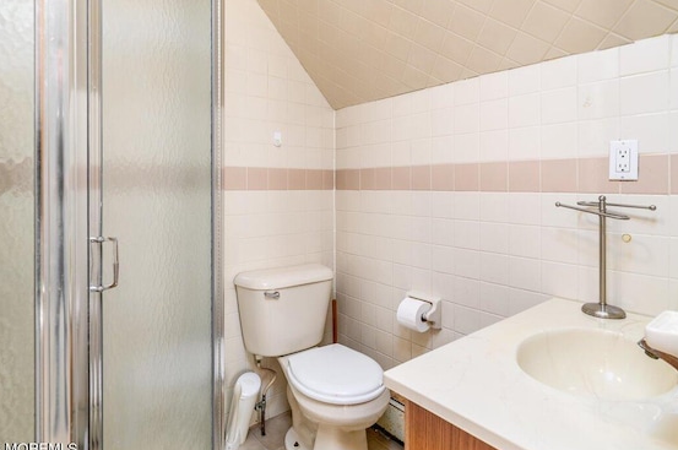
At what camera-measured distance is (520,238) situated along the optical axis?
1317 millimetres

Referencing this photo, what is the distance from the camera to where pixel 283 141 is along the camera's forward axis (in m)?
1.89

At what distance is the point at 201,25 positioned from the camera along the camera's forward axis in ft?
4.49

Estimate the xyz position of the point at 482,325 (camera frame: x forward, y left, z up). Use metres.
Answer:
(1.45, -0.58, -0.40)

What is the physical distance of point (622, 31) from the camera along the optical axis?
1016mm

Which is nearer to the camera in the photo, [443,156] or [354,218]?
[443,156]

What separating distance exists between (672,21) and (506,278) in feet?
2.99

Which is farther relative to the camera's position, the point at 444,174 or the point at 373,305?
the point at 373,305

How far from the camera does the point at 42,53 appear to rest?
2.23ft

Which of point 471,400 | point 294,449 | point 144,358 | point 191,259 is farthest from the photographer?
point 294,449

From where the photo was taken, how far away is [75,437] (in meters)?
0.76

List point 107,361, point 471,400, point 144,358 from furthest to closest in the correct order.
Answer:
point 144,358 → point 107,361 → point 471,400

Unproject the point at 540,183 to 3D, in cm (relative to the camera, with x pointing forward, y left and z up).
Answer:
(125, -71, 15)

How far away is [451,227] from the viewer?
1.54 m

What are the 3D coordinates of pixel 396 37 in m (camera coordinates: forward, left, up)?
(1.46, -0.24, 0.78)

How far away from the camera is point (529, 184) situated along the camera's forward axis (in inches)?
50.4

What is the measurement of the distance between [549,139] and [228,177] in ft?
4.45

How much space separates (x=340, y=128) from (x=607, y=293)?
1479 mm

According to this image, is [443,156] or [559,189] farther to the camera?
[443,156]

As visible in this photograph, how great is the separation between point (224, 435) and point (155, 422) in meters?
0.68

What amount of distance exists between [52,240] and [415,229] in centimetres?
134

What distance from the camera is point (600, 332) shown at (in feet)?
3.11

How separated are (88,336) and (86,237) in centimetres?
22
